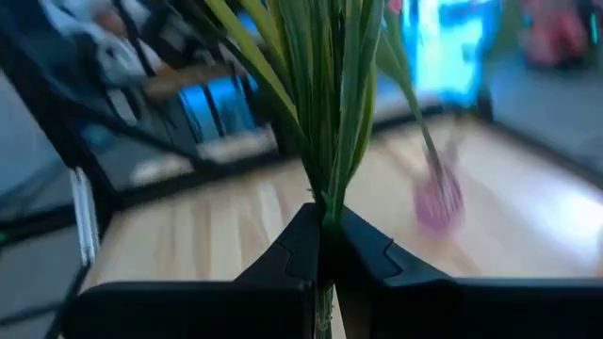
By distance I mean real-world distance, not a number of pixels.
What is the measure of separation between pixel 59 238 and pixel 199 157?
287 mm

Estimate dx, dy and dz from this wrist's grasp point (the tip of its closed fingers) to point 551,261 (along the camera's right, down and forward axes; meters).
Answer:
(0.265, 0.085, 0.222)

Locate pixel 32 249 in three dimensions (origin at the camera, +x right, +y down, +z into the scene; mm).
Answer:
(-481, 149, 546)

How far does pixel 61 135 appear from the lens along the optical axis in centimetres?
49.0

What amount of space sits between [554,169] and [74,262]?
2.483 feet

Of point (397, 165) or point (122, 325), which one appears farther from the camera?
point (397, 165)

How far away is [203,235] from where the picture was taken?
18.98 inches

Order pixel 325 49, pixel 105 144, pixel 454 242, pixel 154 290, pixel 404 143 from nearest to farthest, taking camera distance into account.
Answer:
pixel 154 290 → pixel 325 49 → pixel 454 242 → pixel 105 144 → pixel 404 143

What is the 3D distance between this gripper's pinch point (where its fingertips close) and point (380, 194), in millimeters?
392

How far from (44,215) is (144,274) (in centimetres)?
32.5

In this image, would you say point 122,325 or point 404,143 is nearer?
point 122,325

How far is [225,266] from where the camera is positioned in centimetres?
41.8

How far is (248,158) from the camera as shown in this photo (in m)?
0.621

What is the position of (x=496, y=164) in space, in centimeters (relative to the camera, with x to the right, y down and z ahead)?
(31.4, -0.3, 48.6)

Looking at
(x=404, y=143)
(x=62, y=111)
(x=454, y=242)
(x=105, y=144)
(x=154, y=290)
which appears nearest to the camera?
(x=154, y=290)

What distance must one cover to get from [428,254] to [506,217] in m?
0.121

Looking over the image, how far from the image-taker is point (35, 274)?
0.484 meters

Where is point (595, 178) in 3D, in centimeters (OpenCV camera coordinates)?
(40.6, 1.7, 41.6)

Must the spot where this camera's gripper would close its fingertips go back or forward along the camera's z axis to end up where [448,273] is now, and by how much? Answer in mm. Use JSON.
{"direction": "forward", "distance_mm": 235}

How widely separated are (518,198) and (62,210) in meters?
0.788

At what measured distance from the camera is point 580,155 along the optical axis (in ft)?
1.453

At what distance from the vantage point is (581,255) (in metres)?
0.330

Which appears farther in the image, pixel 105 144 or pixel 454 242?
pixel 105 144

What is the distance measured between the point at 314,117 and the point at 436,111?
2.088ft

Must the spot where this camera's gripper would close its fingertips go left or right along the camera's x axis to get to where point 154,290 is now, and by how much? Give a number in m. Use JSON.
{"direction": "left", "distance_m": 0.027}

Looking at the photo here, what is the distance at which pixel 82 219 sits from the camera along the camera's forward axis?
50.5 centimetres

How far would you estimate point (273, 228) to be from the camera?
46.5 cm
